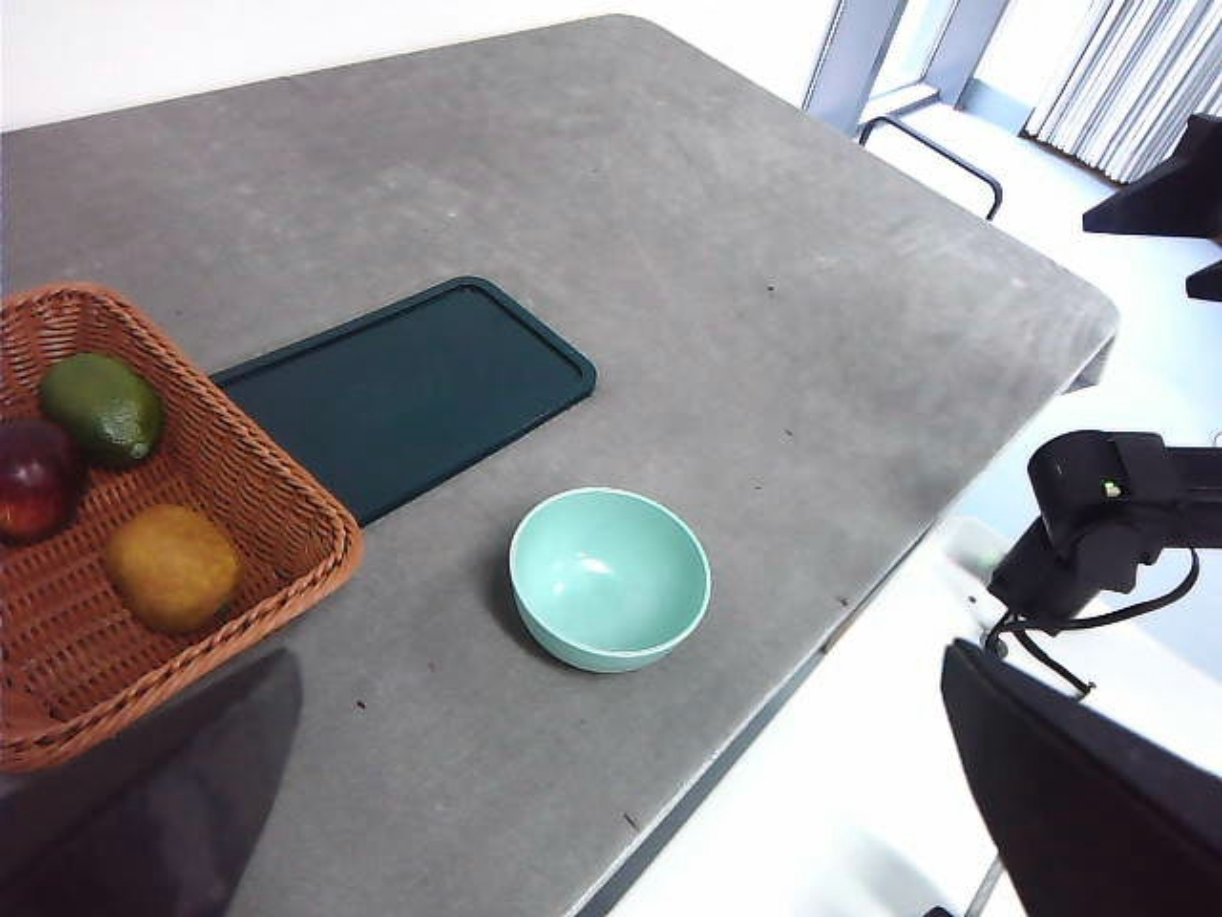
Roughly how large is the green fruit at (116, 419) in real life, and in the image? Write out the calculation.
Actual span ≈ 7.4 cm
Edges: (61, 361), (149, 454)
Span in the image = sqrt((149 - 61)^2 + (454 - 361)^2) = 128 px
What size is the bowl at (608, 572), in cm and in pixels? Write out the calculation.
Actual span ≈ 12.0 cm
Edges: (512, 579), (709, 579)
Span in the image = 709 - 512 = 197 px
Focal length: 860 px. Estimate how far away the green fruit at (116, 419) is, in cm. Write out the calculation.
Depth = focal length * actual span / span in the image = 860 * 7.4 / 128 = 49.7 cm
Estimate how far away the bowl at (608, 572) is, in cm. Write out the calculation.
Depth = focal length * actual span / span in the image = 860 * 12.0 / 197 = 52.4 cm
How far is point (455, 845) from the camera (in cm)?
43.8
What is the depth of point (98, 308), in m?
0.55
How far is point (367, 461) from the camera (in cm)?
58.8
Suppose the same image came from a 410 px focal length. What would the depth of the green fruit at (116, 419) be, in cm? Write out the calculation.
Depth = focal length * actual span / span in the image = 410 * 7.4 / 128 = 23.7 cm
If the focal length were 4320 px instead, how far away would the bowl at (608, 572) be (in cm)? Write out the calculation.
Depth = focal length * actual span / span in the image = 4320 * 12.0 / 197 = 263.1 cm
